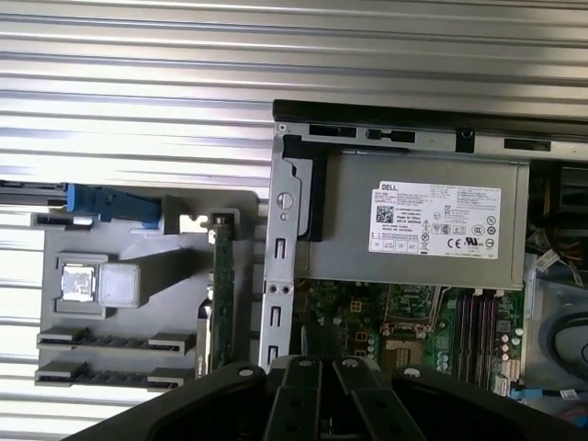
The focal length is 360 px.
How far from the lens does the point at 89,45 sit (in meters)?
0.379

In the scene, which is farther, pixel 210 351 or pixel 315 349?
pixel 210 351

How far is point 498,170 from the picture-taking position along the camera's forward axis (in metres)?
0.216

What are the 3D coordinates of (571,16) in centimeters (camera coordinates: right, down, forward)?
(28.2, -21.2, 36.7)

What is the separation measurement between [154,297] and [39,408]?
0.175 metres

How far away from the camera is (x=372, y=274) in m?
0.217

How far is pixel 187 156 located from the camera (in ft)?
1.237

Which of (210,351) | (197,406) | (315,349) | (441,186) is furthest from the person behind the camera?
(210,351)

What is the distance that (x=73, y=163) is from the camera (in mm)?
379

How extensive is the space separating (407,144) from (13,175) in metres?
0.401

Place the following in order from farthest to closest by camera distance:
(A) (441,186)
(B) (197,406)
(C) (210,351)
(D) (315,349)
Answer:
(C) (210,351)
(A) (441,186)
(D) (315,349)
(B) (197,406)

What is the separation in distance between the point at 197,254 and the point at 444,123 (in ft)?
0.854

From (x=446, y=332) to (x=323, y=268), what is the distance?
20.9cm

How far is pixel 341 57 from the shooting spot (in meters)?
0.374

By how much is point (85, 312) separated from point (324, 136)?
12.14 inches

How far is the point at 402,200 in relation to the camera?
0.217 metres

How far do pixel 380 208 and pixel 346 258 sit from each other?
3.6 centimetres

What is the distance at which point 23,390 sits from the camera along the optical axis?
379 millimetres

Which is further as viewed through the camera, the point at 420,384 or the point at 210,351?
the point at 210,351

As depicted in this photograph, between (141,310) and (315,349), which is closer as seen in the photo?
(315,349)

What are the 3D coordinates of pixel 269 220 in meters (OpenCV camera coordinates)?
(-0.014, -0.002, 0.202)

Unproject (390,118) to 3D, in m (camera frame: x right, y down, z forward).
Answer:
(0.054, -0.060, 0.205)

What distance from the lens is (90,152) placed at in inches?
14.91
